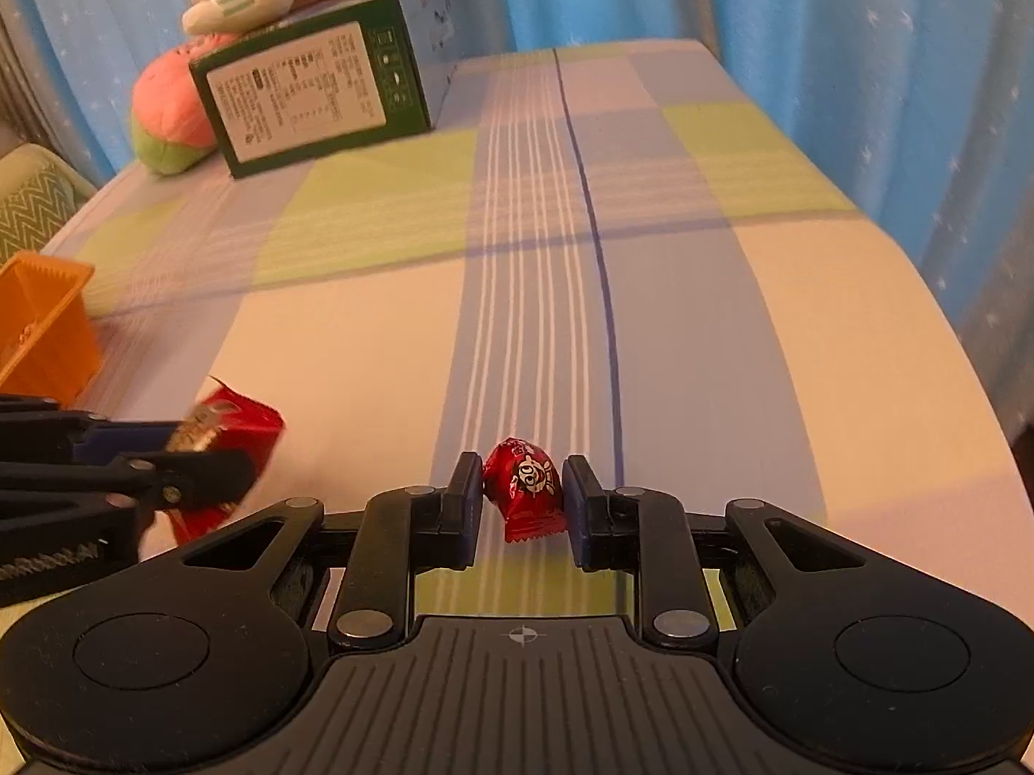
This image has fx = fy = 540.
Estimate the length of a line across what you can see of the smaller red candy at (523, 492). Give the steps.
True size ≈ 2.7 cm
Edge pixels: (511, 437), (534, 538)
Size in the image = √((534 − 511)² + (538 − 437)²) = 104 px
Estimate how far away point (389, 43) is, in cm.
37.3
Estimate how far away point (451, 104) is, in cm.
47.5
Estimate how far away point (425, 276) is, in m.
0.29
